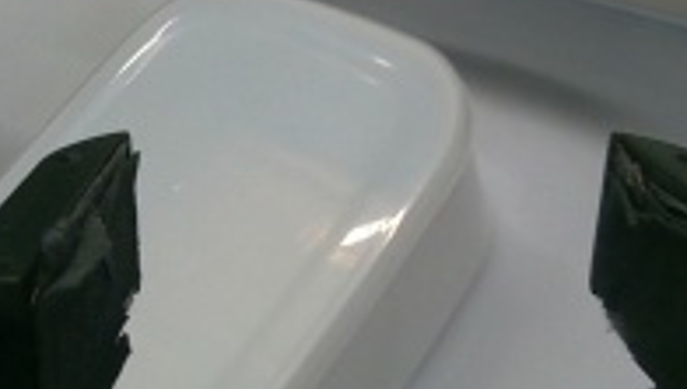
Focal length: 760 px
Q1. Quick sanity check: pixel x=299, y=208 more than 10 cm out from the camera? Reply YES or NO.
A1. YES

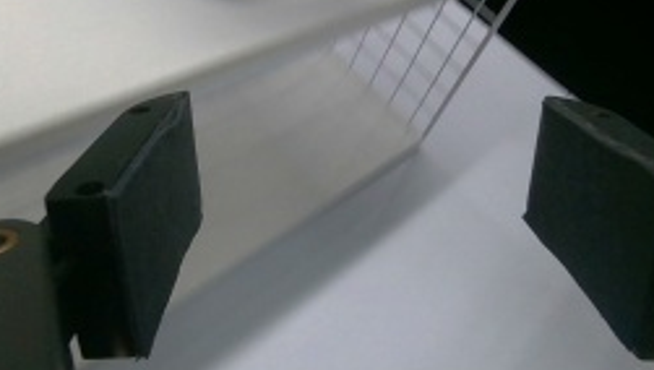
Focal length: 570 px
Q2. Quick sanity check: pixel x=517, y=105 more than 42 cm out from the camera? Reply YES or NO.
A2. YES

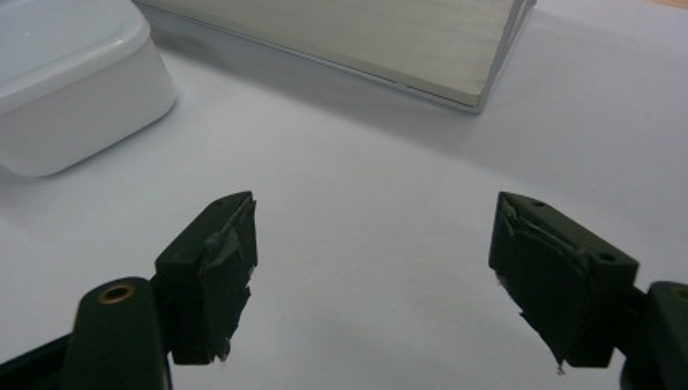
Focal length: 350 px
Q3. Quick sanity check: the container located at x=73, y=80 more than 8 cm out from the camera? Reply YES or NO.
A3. YES

